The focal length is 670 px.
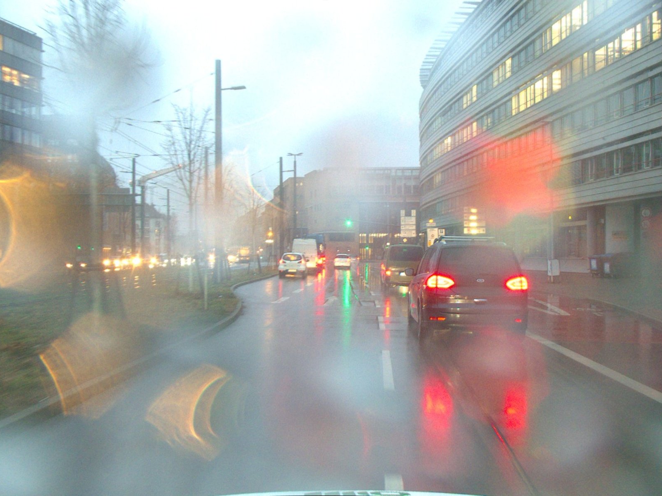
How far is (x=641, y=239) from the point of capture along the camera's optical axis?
3771 cm

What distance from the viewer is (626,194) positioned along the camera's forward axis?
38.3 metres

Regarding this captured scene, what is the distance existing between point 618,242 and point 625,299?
74.6 ft

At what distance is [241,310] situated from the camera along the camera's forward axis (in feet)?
51.8

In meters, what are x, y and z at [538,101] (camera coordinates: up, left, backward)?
(11.32, -16.76, -54.07)

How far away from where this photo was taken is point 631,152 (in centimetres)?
3786

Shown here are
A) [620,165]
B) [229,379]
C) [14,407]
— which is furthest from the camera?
[620,165]

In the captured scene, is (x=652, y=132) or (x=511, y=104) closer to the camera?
(x=652, y=132)

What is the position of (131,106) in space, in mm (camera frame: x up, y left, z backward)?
(2214, 3269, -10880)

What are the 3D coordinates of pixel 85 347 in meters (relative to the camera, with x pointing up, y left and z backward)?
(-1.33, 3.44, -9.31)

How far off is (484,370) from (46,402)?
6.76m

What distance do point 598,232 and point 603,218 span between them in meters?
0.98

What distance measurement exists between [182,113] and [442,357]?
13459mm

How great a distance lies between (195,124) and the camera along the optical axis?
21315 mm

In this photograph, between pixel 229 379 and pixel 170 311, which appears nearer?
pixel 229 379

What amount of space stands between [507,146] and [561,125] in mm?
4482

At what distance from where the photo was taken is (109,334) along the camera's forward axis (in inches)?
401

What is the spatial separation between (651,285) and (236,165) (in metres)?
24.0

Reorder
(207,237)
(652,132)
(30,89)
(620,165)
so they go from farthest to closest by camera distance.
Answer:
1. (620,165)
2. (652,132)
3. (207,237)
4. (30,89)

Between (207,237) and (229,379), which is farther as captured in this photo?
(207,237)

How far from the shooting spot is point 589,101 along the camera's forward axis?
142ft

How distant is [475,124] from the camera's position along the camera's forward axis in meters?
55.5

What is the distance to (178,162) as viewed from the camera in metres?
20.9
